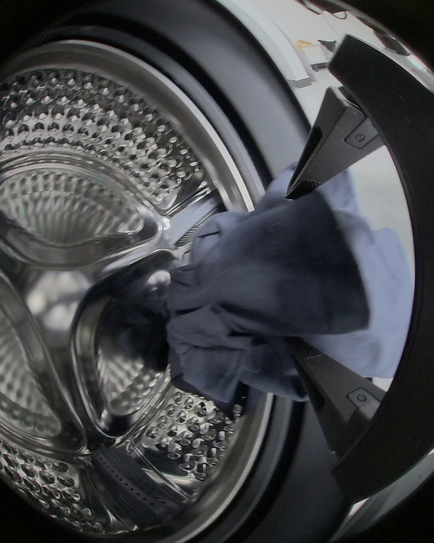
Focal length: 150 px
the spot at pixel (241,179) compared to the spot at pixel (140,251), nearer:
spot at pixel (241,179)
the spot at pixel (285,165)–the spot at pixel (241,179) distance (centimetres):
3.9
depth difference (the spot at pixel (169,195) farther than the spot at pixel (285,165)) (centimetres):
17.3
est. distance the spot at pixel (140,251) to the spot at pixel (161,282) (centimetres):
7.5
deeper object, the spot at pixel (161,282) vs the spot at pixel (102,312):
spot at pixel (161,282)
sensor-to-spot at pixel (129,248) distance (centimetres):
24.3
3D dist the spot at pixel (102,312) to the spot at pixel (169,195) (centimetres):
24.4
